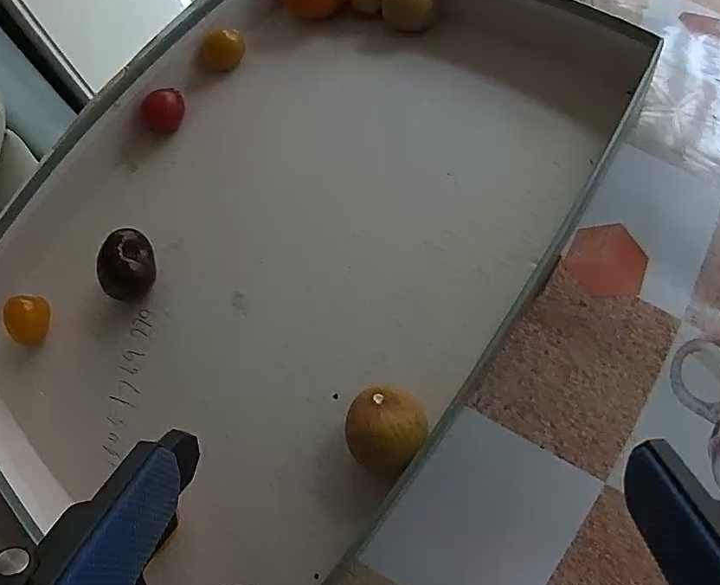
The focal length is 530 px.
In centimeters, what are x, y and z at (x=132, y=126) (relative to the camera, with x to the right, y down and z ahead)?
(-11.5, -8.3, 24.1)

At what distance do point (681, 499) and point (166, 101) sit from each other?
9.96 inches

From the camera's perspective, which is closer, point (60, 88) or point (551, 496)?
point (551, 496)

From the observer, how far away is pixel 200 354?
0.627ft

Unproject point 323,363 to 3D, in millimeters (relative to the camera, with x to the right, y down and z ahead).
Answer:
(-13, 24, 181)

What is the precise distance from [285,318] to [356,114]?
0.10 meters

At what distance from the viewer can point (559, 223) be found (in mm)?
184

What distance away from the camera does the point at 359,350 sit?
0.591 feet

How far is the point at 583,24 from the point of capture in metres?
0.19

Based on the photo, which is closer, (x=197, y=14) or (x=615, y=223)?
(x=615, y=223)

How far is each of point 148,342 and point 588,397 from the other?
164mm

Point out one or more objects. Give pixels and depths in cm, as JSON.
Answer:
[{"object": "yellow-green fruit", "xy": [386, 427], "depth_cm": 14.6}, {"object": "patterned tablecloth", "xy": [716, 67], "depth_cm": 20.2}]

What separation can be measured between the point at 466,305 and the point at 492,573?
3.53 inches

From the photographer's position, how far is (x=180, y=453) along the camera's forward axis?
0.448ft

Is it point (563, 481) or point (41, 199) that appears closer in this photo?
point (563, 481)

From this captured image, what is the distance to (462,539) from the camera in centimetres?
15.2

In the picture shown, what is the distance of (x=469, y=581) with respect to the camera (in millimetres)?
146

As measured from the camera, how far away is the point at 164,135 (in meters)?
0.24
